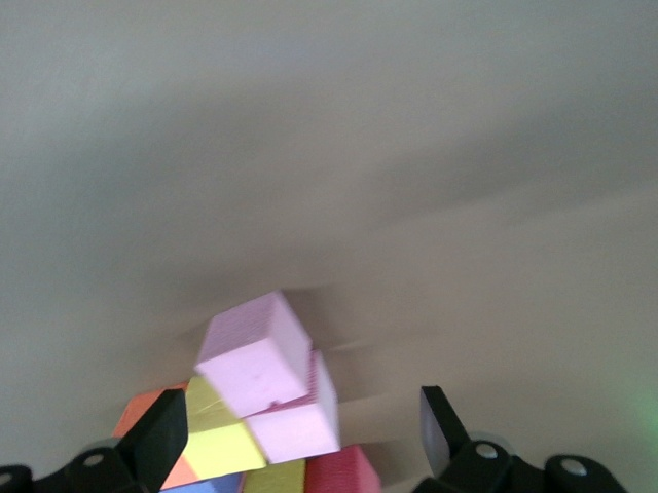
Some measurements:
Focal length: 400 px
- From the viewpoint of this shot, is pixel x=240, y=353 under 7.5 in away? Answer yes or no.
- no
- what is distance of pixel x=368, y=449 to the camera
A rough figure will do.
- about 42 cm
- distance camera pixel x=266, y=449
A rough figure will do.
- about 32 cm
